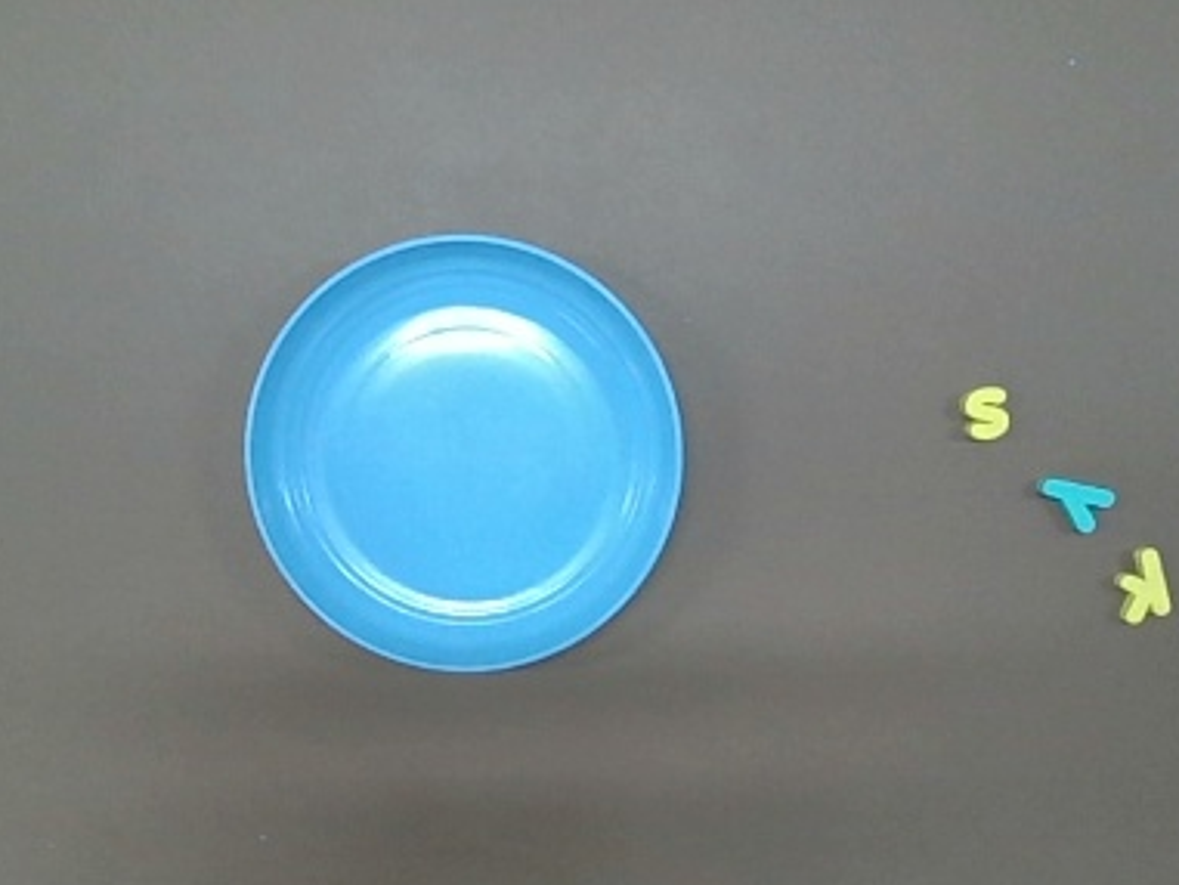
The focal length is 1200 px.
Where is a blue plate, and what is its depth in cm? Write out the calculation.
Location: (468, 453)
Endpoints: (246, 454), (685, 454)
Apparent size = 685 - 246 = 439 px
Physical size: about 19.9 cm
Distance = focal length * physical size / apparent size = 1200 * 19.9 / 439 = 54.4 cm
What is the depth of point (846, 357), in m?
0.562
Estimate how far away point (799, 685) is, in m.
0.577
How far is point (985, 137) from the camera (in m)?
0.552
